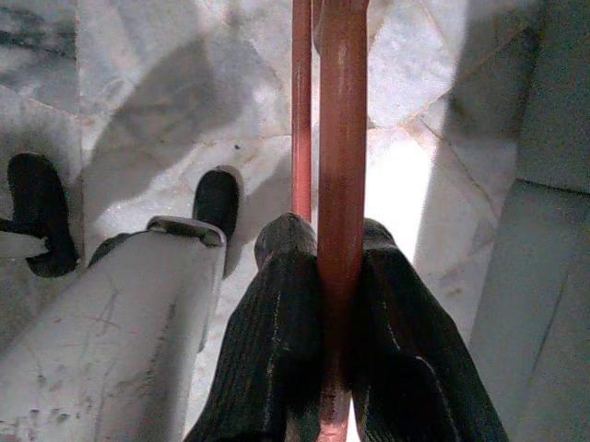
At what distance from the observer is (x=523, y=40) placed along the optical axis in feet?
1.991

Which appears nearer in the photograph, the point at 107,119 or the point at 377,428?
the point at 377,428

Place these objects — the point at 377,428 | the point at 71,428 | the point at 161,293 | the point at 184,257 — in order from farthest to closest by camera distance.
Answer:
the point at 184,257, the point at 161,293, the point at 71,428, the point at 377,428

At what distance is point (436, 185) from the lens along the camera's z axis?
2.140ft

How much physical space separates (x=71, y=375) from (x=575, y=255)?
0.553 metres

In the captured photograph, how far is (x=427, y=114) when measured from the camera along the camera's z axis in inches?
24.71

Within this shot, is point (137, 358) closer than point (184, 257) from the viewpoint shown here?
Yes

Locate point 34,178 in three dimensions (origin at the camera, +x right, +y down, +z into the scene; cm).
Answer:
(-40.0, -5.9, 57.4)

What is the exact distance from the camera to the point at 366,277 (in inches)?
2.76

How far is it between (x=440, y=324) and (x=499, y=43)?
2.268 feet

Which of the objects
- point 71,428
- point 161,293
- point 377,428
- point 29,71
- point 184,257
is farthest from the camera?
point 29,71

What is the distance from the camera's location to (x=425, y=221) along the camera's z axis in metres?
0.665

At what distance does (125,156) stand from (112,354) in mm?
539

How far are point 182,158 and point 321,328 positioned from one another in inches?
23.05

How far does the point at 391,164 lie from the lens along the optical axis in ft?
2.098

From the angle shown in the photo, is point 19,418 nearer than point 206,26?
Yes

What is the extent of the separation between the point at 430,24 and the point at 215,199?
44.1cm

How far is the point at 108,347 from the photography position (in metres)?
0.123

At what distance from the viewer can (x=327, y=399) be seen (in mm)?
78

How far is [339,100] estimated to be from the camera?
0.069m

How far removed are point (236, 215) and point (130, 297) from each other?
477 mm

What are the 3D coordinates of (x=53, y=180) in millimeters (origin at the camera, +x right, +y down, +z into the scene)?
(-378, -56, 586)

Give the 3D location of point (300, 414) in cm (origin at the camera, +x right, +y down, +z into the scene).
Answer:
(0.1, 3.3, 6.3)
